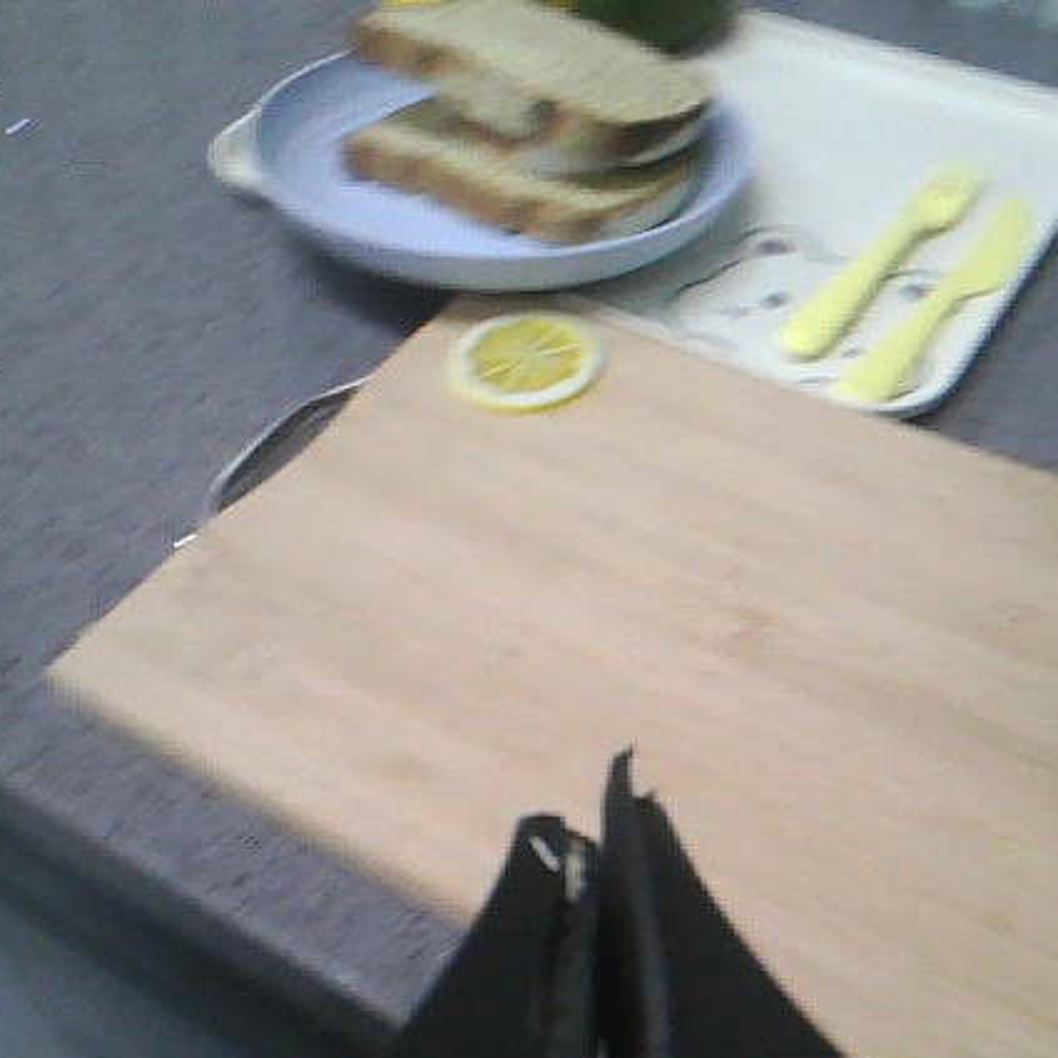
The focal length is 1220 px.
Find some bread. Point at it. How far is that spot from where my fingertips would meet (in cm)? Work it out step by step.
Where the fingertips would meet: at (603, 904), depth ≈ 11.7 cm
Bread: at (421, 148), depth ≈ 54.7 cm
Ahead = object depth - fingertip depth = 54.7 - 11.7 = 43.0 cm
Right of the fingertips ≈ -7.0 cm
Down from the fingertips ≈ -21.9 cm
Straight-line distance = √(ahead² + right² + down²) = √(43.0² + (-7.0)² + (-21.9)²) = 48.8 cm
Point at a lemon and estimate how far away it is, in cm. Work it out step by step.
Location: (526, 359)
Edges: (449, 362), (601, 362)
Size in the image = 601 - 449 = 152 px
Physical size ≈ 6.0 cm
Distance from the camera = focal length · physical size / size in the image = 1220 · 6.0 / 152 = 48.2 cm
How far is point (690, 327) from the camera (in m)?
0.521
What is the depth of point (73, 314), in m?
0.535
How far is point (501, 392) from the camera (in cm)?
47.0
